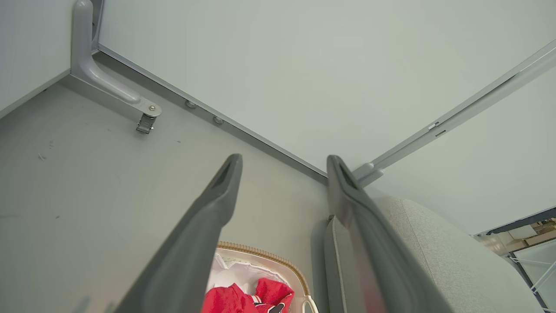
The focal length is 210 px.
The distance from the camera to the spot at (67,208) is 41.8 cm.
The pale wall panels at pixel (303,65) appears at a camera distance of 61.2 cm.
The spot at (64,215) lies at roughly 40.8 cm from the camera.
